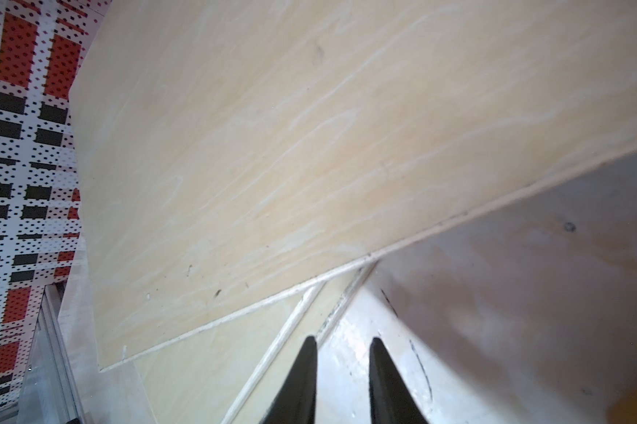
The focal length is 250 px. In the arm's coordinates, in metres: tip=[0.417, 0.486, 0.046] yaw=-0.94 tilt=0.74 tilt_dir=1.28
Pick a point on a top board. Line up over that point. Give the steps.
Top board: pixel (288, 151)
Spot straight below the gripper: (365, 331)
Gap right in the image: about -0.024 m
Gap up in the image: about 0.078 m
Image right, in the arm's axes = (cos(yaw), sin(yaw)) = (cos(-0.94), sin(-0.94)) = (0.590, -0.808)
Image up, in the arm's axes = (-sin(yaw), cos(yaw)) = (0.808, 0.590)
Move = gap right * image right + gap up * image up = -0.024 * (0.590, -0.808) + 0.078 * (0.808, 0.590) = (0.049, 0.065) m
Goal = tip + move = (0.417, 0.486) + (0.049, 0.065) = (0.466, 0.551) m
Distance to move = sqrt(0.049^2 + 0.065^2) = 0.081 m
Lined up already (within 0.02 m)? 0.081 >= 0.02, so no
